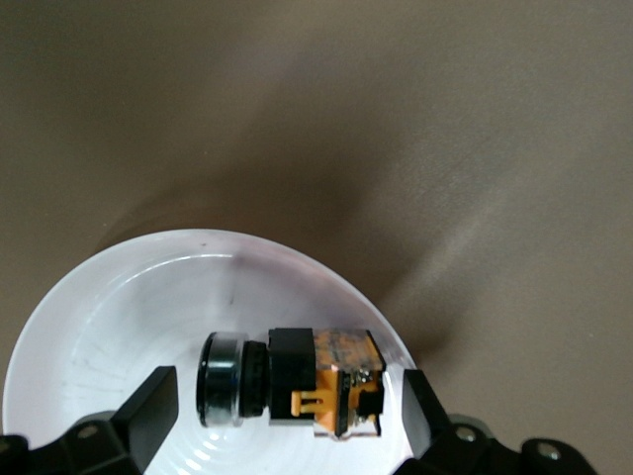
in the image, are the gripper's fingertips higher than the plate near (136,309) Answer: no
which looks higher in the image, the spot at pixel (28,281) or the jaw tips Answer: the spot at pixel (28,281)
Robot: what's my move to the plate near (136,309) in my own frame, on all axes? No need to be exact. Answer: 71 mm left, then 27 mm up, then 11 mm forward
